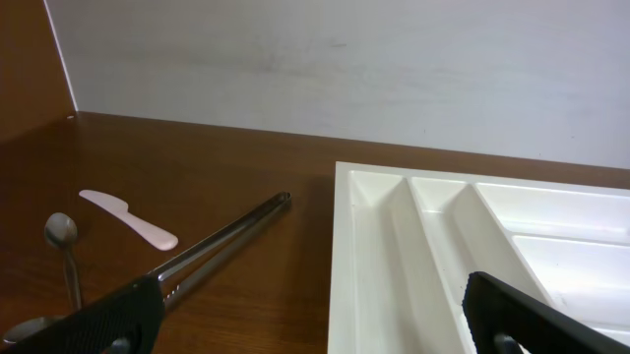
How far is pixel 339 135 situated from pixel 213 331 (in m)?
0.43

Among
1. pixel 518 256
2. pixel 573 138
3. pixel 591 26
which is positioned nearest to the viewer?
pixel 518 256

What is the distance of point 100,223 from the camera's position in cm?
36.3

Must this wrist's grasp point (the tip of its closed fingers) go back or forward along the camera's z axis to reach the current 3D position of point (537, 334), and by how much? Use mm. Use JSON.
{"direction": "back", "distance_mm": 30}

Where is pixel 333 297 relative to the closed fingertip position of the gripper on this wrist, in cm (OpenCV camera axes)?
(1.3, 5.4, 14.0)

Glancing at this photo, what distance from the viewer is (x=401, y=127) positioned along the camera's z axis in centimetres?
60.0

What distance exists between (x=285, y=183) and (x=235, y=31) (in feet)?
0.95

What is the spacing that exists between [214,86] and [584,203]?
23.84 inches

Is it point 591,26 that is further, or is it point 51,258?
point 591,26

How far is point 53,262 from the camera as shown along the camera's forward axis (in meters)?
0.31

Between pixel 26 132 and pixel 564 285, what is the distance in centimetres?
82.0

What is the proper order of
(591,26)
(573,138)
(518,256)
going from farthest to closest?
(573,138), (591,26), (518,256)

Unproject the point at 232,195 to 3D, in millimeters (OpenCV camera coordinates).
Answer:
(-113, 23, 431)

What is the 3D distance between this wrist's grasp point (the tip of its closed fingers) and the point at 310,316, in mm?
205

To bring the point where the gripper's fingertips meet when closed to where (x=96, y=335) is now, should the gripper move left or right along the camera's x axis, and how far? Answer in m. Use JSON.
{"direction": "left", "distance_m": 0.046}

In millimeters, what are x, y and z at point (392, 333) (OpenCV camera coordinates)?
(65, 135, 276)

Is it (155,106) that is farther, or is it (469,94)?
(155,106)

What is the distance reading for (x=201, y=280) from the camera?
30.4 centimetres

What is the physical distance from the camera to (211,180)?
459 mm

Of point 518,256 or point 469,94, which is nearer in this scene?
point 518,256

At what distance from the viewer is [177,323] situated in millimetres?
264

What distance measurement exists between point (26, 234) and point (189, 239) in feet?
0.57

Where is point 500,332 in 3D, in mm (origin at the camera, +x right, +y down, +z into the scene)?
(47, 39, 80)

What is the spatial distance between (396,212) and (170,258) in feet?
0.89

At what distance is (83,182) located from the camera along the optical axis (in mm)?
433

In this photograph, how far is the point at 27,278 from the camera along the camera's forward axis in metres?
0.29

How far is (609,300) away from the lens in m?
0.32
